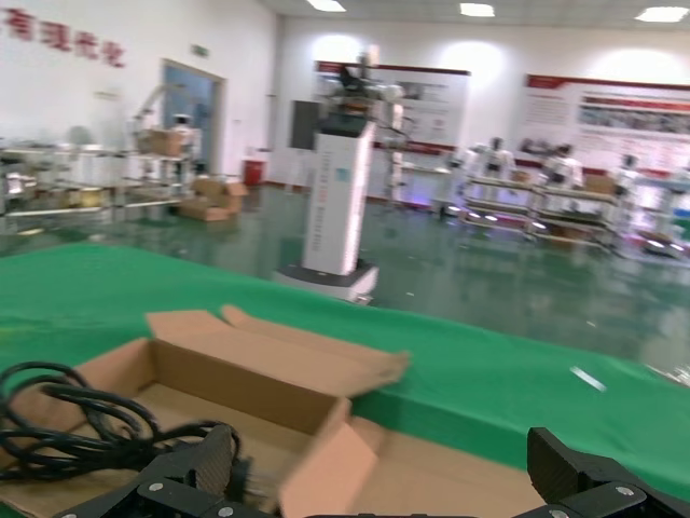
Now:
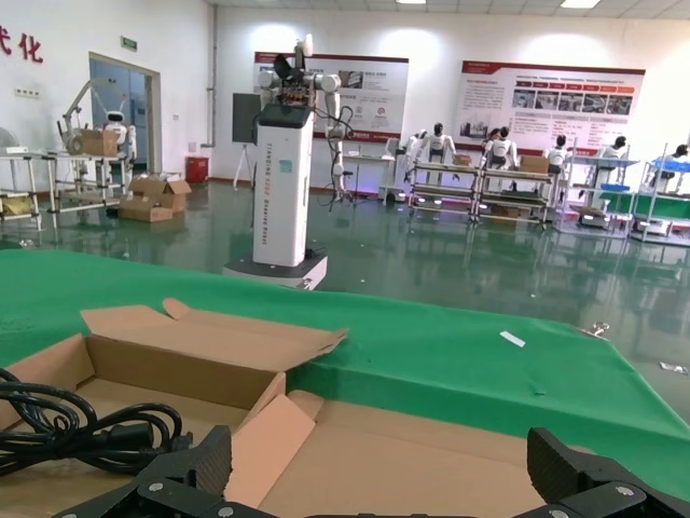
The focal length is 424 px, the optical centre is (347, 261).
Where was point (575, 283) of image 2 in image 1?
[637, 313]
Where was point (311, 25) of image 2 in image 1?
[372, 36]
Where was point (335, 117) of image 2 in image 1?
[394, 127]
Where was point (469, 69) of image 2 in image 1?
[533, 83]
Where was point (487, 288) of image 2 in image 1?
[539, 311]
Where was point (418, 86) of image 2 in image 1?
[479, 99]
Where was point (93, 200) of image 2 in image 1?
[156, 197]
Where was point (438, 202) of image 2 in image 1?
[492, 218]
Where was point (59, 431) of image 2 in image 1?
[123, 440]
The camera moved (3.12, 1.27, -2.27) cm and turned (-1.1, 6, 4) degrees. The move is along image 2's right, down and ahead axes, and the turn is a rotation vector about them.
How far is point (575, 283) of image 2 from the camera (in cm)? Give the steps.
Same point in image 1: (637, 313)
Lens distortion: small
With the camera's turn undone = (637, 313) rotated by (1.1, -6, -4) degrees = (578, 284)
Shift in x = 578 - 575 = 3 px, too small to triangulate
Depth ≈ 363.5 cm
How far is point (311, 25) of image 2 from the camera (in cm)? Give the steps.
Same point in image 1: (372, 36)
Lens distortion: small
With the camera's turn undone = (372, 36) rotated by (1.1, -6, -4) degrees = (311, 26)
Shift in y = 26 - 25 = 1 px, too small to triangulate
Depth ≈ 628.9 cm
